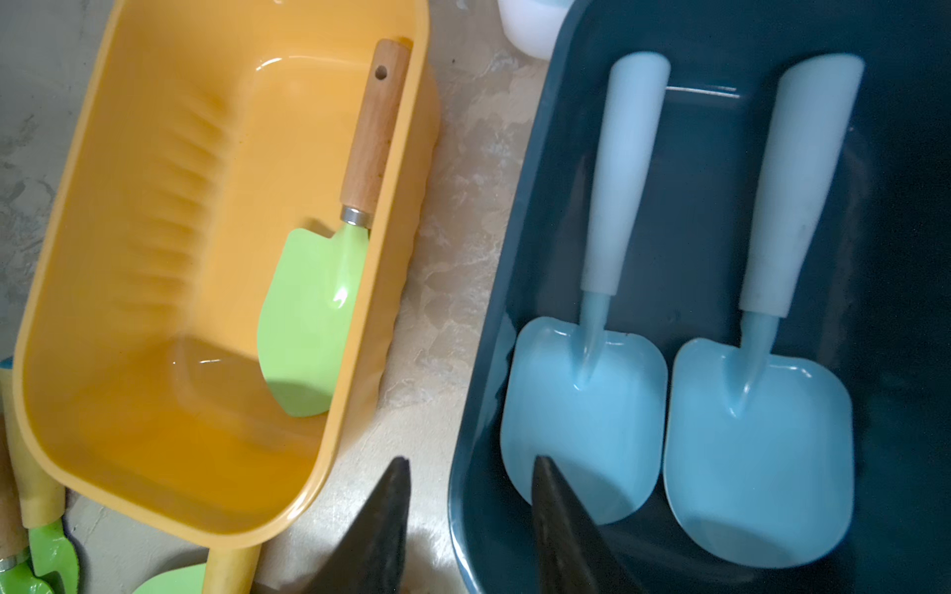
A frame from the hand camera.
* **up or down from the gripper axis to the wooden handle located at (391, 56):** up
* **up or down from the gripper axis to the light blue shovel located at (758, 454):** down
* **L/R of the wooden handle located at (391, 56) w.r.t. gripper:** left
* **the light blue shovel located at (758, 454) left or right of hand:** right
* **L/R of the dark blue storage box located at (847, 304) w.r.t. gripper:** right
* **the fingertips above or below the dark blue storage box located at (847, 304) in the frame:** below
